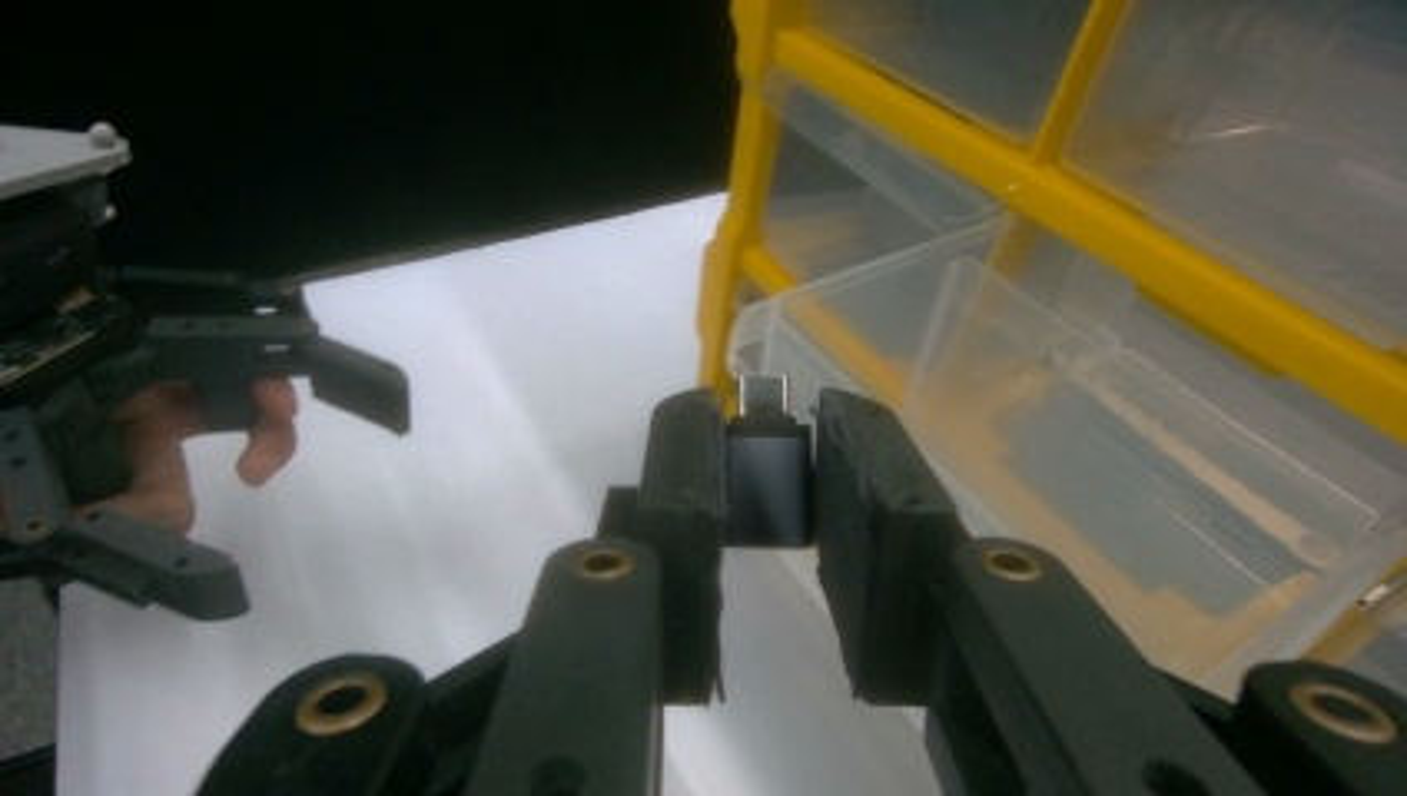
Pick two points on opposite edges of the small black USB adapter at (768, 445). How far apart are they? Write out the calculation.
Physical size ~ 2.2 cm
Edge pixels: (768, 376), (768, 545)
Size in the image = 545 - 376 = 169 px
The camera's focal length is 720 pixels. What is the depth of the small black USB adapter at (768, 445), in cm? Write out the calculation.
Depth = focal length * physical size / size in the image = 720 * 2.2 / 169 = 9.4 cm
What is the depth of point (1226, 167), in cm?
16.7
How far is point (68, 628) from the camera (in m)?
0.30
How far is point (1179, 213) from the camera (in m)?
0.18
